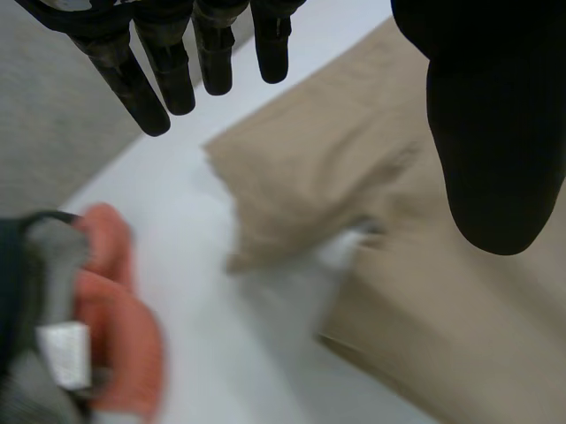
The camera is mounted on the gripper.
If you stood where the camera is, facing the same way, which way, right or left, would you turn your head to look straight at the white label at (x=64, y=342)?
Answer: left
If you faced the camera, which of your ears, right or left, would be nearer to the tan cloth at (x=456, y=324)?
Answer: left
If this picture were projected onto a screen, which side would the white label at (x=64, y=342) be on for the audience in front: right or left?
Answer: left
